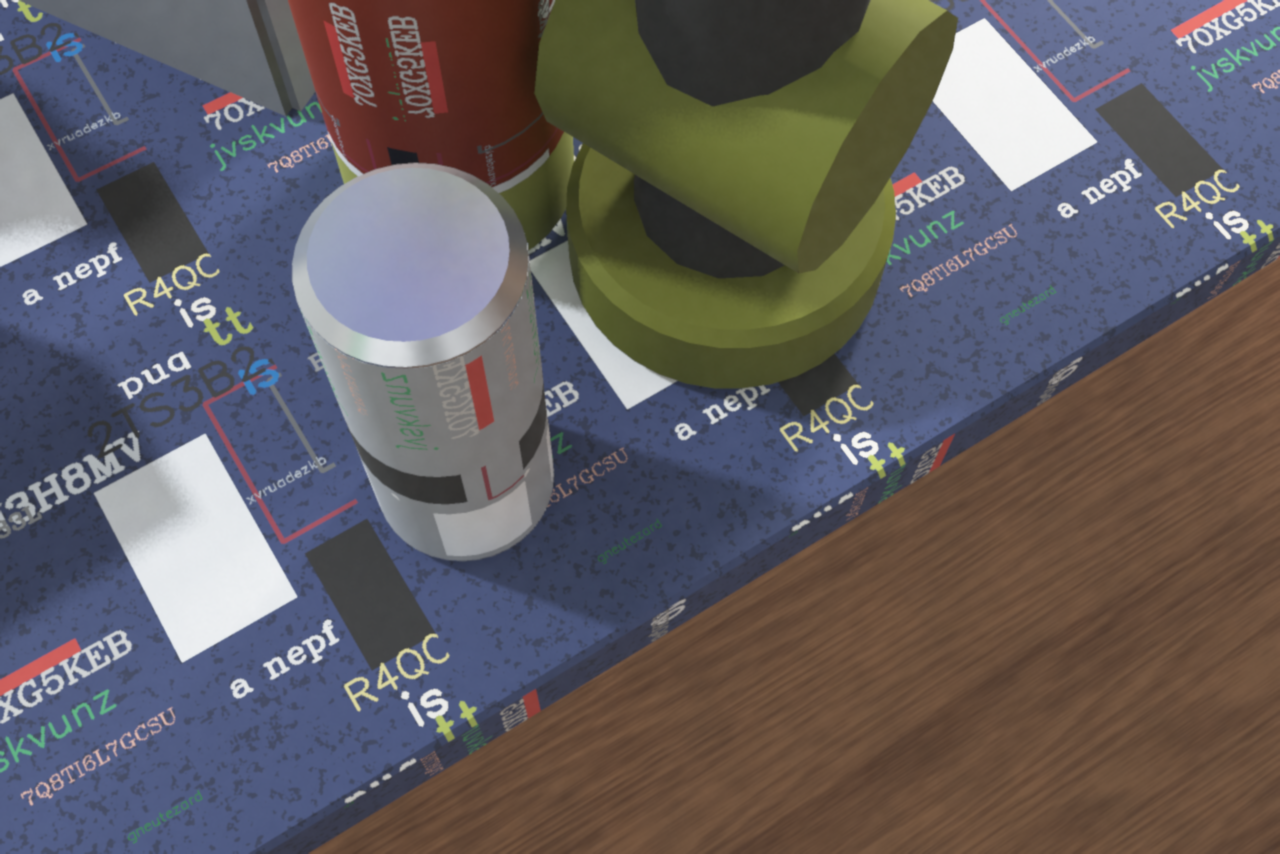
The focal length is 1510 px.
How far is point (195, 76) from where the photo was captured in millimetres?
518

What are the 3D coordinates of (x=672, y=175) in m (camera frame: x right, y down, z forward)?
(0.008, -0.065, 0.391)

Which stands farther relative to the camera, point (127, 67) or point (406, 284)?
point (127, 67)

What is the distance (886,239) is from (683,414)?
8.2 cm

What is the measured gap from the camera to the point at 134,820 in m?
0.414

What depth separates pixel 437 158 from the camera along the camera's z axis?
429mm

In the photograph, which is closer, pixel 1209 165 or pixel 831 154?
pixel 831 154

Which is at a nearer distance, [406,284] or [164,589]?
[406,284]

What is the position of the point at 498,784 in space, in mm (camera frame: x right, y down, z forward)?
(-127, 322, 1356)

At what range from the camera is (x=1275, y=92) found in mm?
519

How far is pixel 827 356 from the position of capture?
0.469m

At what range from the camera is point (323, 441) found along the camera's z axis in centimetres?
46.2

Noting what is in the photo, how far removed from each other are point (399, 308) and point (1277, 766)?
126.1cm

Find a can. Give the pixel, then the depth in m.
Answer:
(432,353), 0.327 m

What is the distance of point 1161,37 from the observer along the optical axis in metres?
0.529

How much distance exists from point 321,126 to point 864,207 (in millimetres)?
196

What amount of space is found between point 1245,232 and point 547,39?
25.1 cm

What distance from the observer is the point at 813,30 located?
34.6 centimetres
